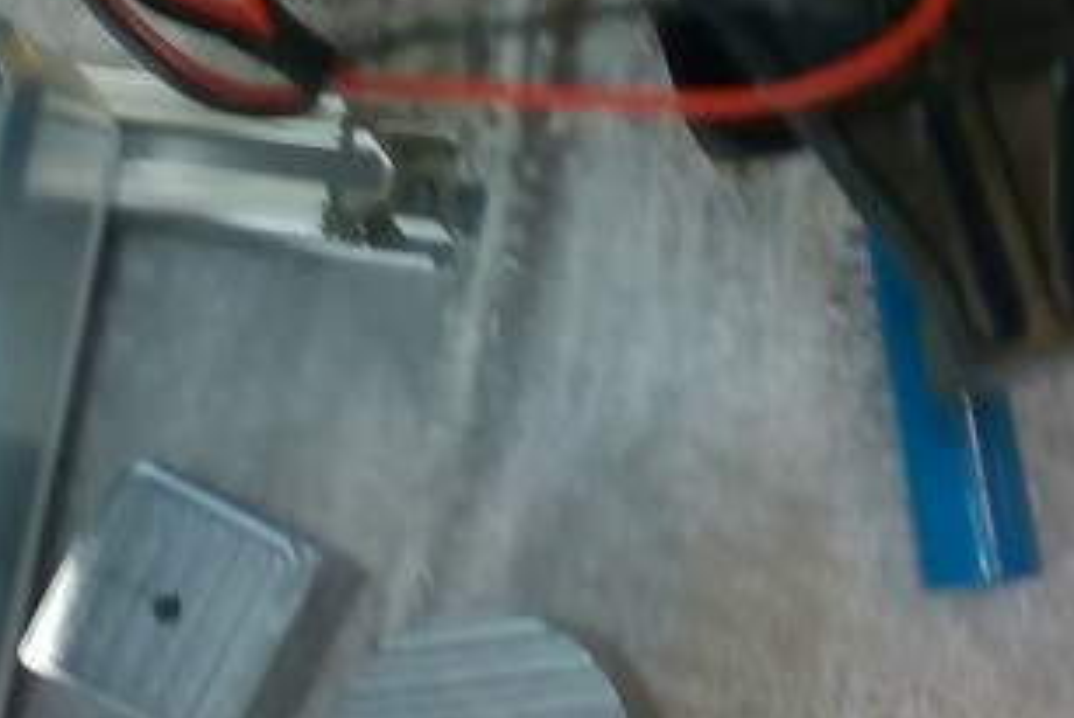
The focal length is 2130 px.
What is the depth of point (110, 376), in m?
0.39
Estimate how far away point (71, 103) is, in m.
0.36
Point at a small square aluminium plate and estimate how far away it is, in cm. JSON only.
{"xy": [180, 614], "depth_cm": 34.8}
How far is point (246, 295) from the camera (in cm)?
38.6
